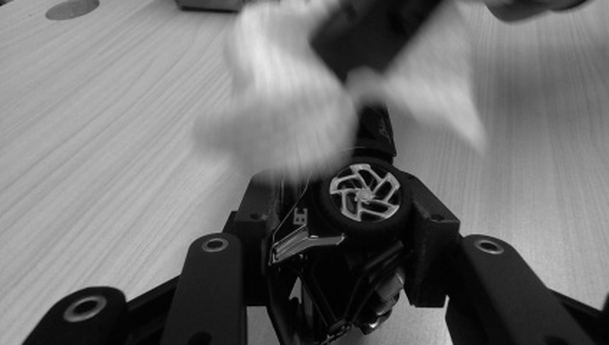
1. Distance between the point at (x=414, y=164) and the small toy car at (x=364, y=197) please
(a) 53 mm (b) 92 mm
b
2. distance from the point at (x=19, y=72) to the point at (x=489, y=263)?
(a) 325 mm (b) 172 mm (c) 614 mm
a
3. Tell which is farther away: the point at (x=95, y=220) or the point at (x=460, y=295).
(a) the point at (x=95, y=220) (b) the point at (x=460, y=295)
a
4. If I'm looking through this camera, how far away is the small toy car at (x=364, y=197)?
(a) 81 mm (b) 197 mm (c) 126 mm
a
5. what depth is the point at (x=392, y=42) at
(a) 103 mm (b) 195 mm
a
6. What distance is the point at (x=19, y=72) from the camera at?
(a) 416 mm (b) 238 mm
b
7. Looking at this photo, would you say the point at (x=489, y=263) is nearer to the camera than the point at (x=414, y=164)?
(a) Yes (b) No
a
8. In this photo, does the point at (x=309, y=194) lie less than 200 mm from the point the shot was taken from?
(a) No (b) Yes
b
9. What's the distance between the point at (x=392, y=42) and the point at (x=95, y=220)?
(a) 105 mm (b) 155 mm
b
